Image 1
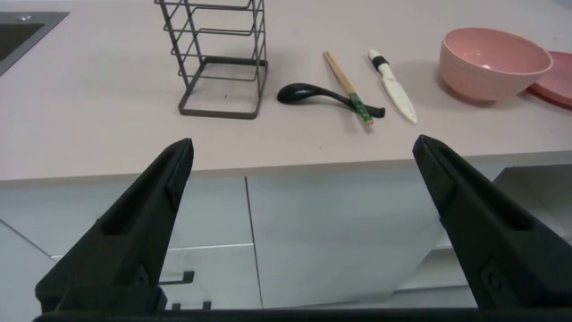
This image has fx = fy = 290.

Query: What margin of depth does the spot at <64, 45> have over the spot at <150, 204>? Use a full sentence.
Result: Depth-wise, the spot at <64, 45> exceeds the spot at <150, 204> by 49.2 cm.
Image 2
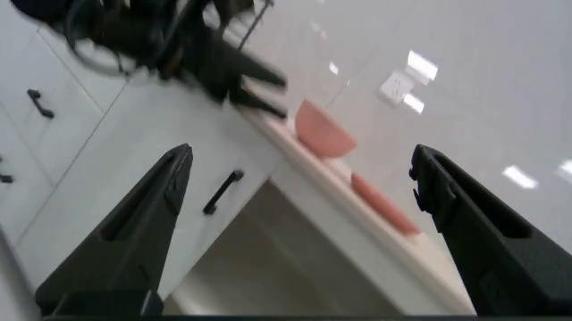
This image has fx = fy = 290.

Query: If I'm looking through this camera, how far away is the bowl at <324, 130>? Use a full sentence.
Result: The camera's distance to the bowl at <324, 130> comes out to 54.0 cm.
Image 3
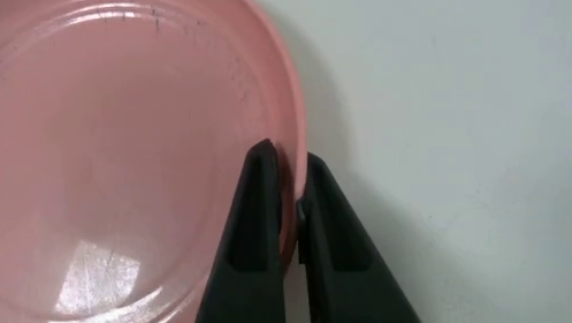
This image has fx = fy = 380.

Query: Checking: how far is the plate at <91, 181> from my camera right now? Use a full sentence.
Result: The range from the camera to the plate at <91, 181> is 14.1 cm.
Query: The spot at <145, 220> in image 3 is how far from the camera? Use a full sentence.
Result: Along the camera's viewing axis, the spot at <145, 220> in image 3 is 13.4 cm out.
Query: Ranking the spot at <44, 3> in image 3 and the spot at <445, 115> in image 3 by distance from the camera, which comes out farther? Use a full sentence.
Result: Comparing the spot at <44, 3> in image 3 with the spot at <445, 115> in image 3, the object at greater depth is the spot at <44, 3> in image 3.
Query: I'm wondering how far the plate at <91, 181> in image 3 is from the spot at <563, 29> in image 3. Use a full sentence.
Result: Measured in 3D, the distance from the spot at <563, 29> in image 3 to the plate at <91, 181> in image 3 is 17.6 cm.
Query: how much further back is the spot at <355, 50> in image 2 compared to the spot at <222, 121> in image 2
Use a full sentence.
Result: The spot at <355, 50> in image 2 is farther from the camera than the spot at <222, 121> in image 2 by 50.9 cm.
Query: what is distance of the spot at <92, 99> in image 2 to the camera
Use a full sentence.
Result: Seen from the camera, the spot at <92, 99> in image 2 lies at a depth of 70.0 cm.
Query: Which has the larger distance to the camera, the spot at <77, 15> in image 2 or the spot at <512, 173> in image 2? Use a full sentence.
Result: Of the spot at <77, 15> in image 2 and the spot at <512, 173> in image 2, the more remote from the camera is the spot at <512, 173> in image 2.
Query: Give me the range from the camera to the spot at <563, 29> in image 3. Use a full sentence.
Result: The scene depth at the spot at <563, 29> in image 3 is 13.2 cm.
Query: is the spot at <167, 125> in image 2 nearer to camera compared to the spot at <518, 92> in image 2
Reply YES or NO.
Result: YES
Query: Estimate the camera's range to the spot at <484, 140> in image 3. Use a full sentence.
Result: The spot at <484, 140> in image 3 appears at a camera distance of 12.3 cm.
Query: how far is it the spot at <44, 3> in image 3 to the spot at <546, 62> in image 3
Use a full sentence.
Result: The spot at <44, 3> in image 3 and the spot at <546, 62> in image 3 are 20.1 cm apart.
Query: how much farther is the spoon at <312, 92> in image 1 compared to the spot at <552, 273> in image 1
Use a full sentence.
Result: Behind the spot at <552, 273> in image 1, at a greater camera distance, sits the spoon at <312, 92> in image 1, by 36.9 cm.
